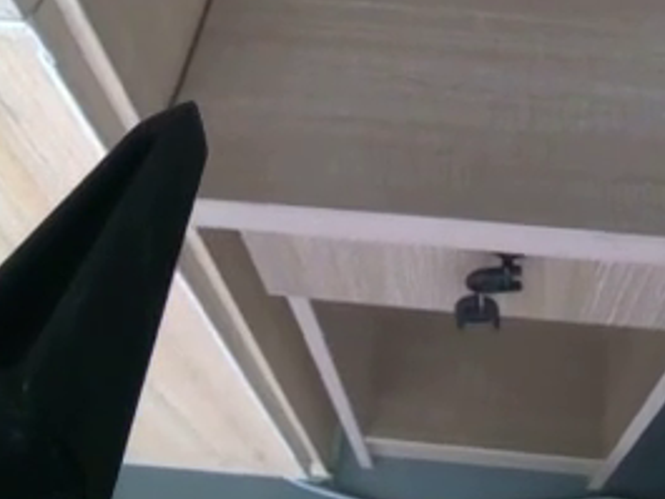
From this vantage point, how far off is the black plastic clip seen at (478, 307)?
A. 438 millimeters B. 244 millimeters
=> A
